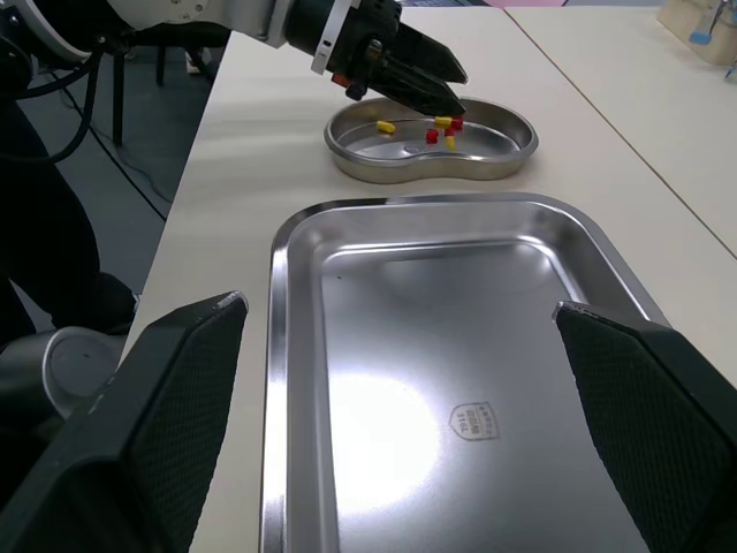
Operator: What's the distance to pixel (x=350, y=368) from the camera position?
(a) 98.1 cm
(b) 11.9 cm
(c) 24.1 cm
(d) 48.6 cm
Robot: (c)
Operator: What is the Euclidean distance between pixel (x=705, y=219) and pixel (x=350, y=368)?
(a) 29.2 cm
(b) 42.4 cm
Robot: (a)
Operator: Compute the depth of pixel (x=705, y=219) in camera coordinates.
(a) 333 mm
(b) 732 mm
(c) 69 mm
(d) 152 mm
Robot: (a)
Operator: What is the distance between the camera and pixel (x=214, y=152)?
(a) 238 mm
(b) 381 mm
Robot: (b)
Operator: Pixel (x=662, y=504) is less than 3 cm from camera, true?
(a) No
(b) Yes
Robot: (a)
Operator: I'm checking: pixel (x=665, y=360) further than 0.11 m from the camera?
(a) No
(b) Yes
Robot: (a)
